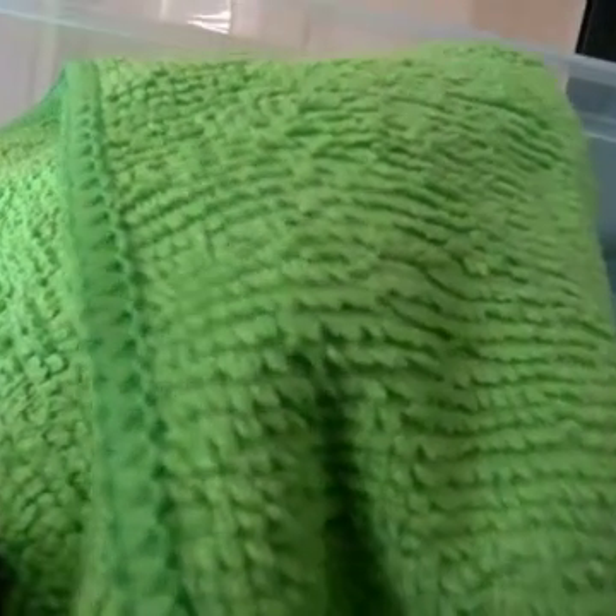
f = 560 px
alignment move for the green towel at pixel (332, 308)? Roughly is fine.
Right 0 mm; up 36 mm.
